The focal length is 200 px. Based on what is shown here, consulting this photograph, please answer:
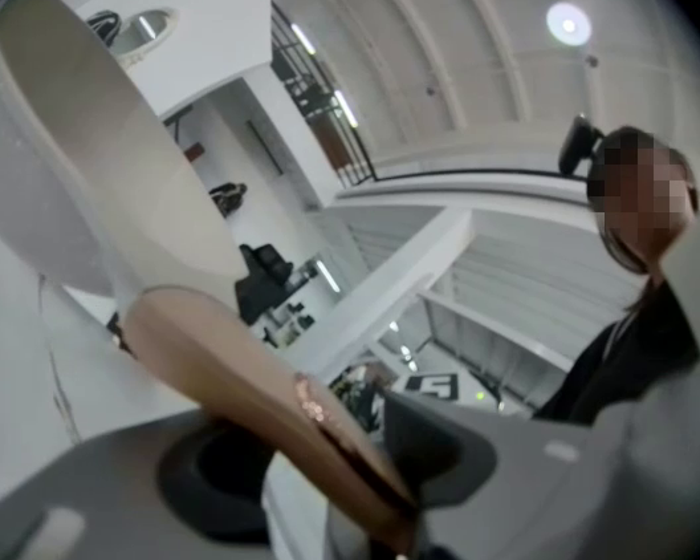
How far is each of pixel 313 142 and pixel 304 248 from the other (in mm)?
2266

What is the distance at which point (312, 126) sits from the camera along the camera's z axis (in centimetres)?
295.3

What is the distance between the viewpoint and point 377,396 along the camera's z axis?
1196 millimetres

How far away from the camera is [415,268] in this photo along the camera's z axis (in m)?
1.156

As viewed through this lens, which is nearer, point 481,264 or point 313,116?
point 481,264

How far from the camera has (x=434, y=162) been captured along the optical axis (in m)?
4.478

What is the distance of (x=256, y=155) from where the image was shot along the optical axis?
10.969 feet

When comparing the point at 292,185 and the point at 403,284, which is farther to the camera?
the point at 292,185

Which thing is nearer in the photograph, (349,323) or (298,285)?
(349,323)

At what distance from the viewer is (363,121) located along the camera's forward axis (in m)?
5.546

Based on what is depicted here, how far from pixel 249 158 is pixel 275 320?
432.5 cm

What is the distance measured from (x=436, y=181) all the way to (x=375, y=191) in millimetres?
897

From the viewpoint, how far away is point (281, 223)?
4020mm

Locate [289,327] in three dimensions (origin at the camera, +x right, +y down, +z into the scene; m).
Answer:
(-1.751, 1.370, 5.525)

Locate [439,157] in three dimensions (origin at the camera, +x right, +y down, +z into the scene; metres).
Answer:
(2.047, -2.782, 4.044)

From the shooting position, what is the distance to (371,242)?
3319mm

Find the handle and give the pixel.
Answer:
(288,402)

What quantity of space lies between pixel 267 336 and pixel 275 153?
3.476 meters
